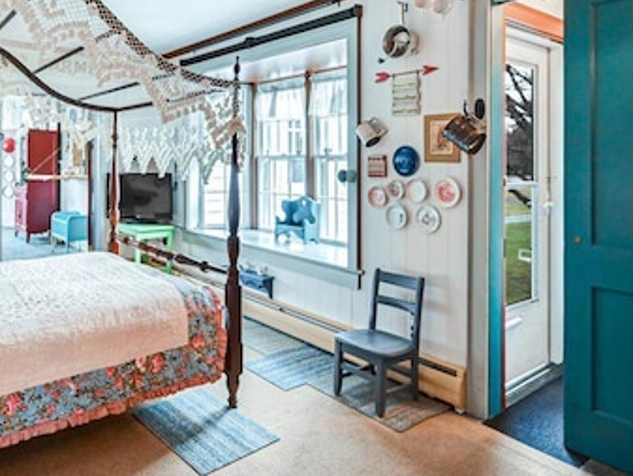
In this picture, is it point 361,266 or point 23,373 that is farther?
point 361,266

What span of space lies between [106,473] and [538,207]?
3111 mm

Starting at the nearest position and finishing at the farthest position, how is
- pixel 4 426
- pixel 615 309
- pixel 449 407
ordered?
1. pixel 4 426
2. pixel 615 309
3. pixel 449 407

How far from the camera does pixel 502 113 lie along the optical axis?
2.75 metres

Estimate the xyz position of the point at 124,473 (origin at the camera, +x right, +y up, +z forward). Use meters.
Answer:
(-0.86, -1.02, 2.16)

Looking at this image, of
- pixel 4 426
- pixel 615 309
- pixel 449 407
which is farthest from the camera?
pixel 449 407

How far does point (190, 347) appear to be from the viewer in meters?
2.53

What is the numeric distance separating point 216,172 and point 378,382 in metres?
2.97

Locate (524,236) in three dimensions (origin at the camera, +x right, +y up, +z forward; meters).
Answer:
(1.39, 0.04, 3.66)

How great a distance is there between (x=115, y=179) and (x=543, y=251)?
3.16 metres

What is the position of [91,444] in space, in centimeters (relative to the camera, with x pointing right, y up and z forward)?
(-111, -100, 235)

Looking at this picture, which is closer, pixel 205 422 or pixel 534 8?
pixel 205 422

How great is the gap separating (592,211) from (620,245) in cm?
18

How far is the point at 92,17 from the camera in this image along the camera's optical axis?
2058 millimetres

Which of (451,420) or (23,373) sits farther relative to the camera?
(451,420)

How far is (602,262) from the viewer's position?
251cm

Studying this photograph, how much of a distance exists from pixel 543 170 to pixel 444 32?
4.41ft

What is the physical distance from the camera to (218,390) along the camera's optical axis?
9.74 feet

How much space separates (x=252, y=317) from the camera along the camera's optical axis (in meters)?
4.31

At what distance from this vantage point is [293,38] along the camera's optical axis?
139 inches

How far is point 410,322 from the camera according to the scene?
3.18 meters

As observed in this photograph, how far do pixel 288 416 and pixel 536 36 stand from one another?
2820mm

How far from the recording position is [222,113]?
109 inches
